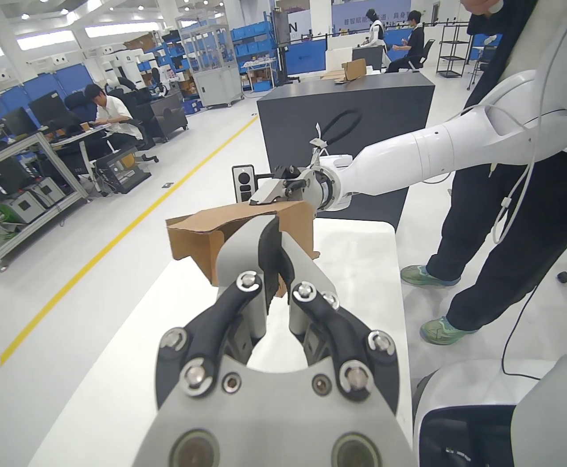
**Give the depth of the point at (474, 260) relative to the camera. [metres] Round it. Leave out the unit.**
1.18

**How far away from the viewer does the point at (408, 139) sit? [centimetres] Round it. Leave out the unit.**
33

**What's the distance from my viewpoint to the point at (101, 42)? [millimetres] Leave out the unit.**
4913

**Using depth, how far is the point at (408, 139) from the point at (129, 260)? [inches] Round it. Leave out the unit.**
76

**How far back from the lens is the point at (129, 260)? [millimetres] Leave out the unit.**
1632

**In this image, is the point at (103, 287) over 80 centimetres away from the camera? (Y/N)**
Y

